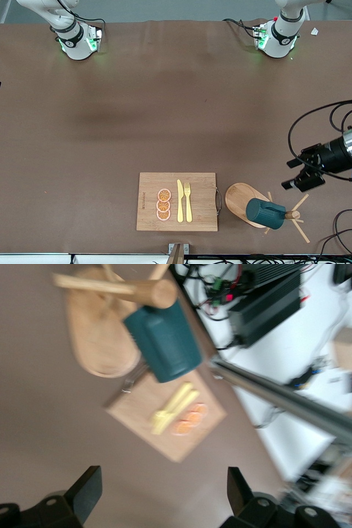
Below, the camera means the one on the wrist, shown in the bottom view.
Prompt: How wide does the hand have to open to take the cup seen at [163, 340]? [centimetres]
Response: About 5.9 cm

Prompt: what is distance of the rack seen at [104, 330] to the camera
[centimetres]
Response: About 44.5 cm

Prompt: Distance from the rack seen at [104, 330] to the cup seen at [163, 340]? [centimetres]
Response: About 27.7 cm

